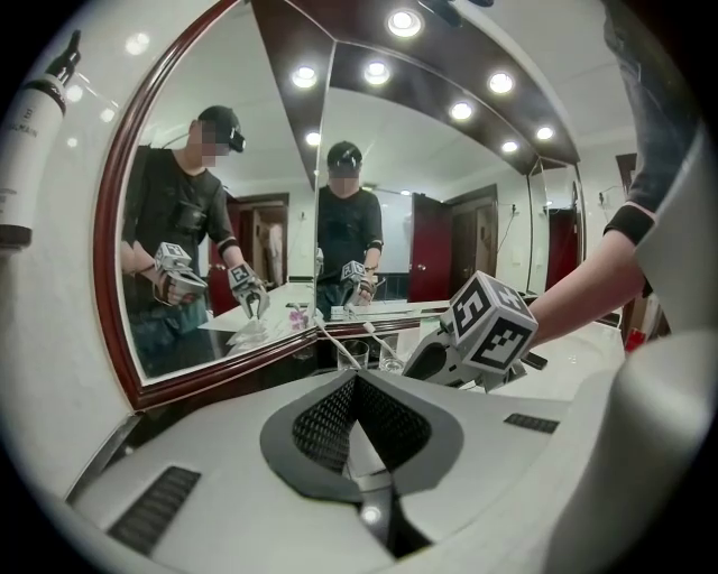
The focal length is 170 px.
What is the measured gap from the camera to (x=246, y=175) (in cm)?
160.6

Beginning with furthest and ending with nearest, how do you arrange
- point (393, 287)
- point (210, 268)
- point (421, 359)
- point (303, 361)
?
point (393, 287) → point (210, 268) → point (303, 361) → point (421, 359)

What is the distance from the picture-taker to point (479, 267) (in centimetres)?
165.3

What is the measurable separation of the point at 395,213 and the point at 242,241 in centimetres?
227.5

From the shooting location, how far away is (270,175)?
5.588 ft

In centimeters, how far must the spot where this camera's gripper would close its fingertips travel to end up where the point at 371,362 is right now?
39.6

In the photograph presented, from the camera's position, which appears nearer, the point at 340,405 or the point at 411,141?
the point at 340,405

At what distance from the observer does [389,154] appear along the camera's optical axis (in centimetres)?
139.9

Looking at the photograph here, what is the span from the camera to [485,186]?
4.620 feet

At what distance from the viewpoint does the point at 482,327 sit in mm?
130

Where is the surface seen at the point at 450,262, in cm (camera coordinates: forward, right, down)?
(213.0, 133.4, -28.9)

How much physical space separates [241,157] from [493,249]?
2.714 m

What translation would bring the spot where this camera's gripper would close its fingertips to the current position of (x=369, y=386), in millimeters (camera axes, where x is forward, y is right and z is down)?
(-19, 2, 7)

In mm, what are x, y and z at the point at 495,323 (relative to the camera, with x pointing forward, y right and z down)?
(123, 127, 36)

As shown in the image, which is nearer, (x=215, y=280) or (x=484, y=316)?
(x=484, y=316)

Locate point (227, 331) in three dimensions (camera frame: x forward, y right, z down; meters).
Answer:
(0.589, -0.521, 0.197)

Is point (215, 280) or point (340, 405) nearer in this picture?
point (340, 405)

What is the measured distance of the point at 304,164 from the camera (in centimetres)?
155.7

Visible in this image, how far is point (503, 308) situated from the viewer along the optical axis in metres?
0.119

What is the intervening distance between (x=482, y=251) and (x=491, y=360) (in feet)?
6.554

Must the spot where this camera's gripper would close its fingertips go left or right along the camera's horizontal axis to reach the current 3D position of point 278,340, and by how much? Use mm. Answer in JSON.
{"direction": "left", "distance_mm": 161}

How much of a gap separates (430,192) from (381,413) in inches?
107.13

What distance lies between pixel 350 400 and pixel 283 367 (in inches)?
11.79

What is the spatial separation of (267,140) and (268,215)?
1278 millimetres

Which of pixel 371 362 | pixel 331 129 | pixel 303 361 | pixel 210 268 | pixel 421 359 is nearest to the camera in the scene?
pixel 421 359

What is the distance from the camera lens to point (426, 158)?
4.564ft

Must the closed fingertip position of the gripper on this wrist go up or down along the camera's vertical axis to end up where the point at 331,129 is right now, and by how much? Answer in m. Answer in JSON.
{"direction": "up", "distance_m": 1.317}
